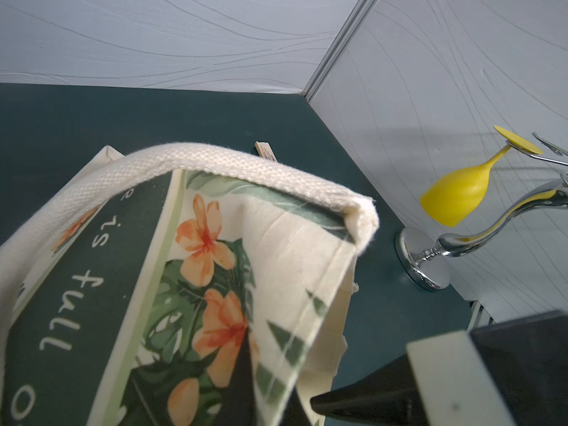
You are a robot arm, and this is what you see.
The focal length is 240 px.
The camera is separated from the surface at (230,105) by 553 mm.
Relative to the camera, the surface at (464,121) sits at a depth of 566 mm.
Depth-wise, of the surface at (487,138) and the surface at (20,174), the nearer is the surface at (20,174).
